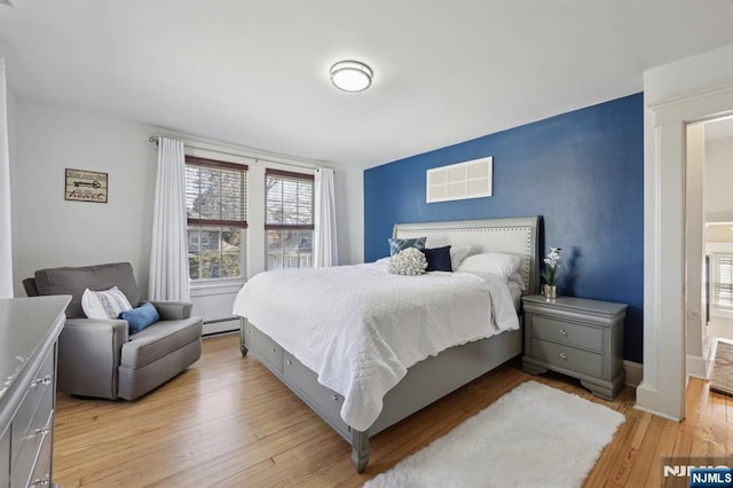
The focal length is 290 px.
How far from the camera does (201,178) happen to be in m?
3.78

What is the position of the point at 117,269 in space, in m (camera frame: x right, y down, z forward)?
(-2.44, 0.25, 2.86)

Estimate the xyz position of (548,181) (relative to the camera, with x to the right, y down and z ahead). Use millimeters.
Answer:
(1901, -654, 3049)

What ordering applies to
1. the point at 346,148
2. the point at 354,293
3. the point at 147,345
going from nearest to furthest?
the point at 354,293 → the point at 147,345 → the point at 346,148

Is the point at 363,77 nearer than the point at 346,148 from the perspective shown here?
Yes

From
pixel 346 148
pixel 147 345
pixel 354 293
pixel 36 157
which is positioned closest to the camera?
pixel 354 293

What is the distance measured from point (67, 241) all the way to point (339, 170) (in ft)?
12.0

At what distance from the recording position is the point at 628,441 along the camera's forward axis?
1.80 metres

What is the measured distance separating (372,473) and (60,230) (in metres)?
3.63

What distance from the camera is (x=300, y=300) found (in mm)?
2096

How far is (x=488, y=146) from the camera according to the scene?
3.54 m

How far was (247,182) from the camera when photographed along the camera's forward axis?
411 cm

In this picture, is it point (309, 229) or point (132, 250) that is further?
point (309, 229)

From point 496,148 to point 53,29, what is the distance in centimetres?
388

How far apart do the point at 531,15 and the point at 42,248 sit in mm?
4439

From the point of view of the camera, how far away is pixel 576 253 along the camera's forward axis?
284 cm

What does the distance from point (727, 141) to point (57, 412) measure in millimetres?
6880

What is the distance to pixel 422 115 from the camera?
3000mm

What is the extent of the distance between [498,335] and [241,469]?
2.14 meters

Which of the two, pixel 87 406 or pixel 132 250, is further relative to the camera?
pixel 132 250

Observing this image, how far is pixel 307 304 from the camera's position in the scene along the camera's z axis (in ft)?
6.59

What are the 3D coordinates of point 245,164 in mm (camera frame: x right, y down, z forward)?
(-1693, -1115, 4078)

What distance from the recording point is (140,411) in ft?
6.95
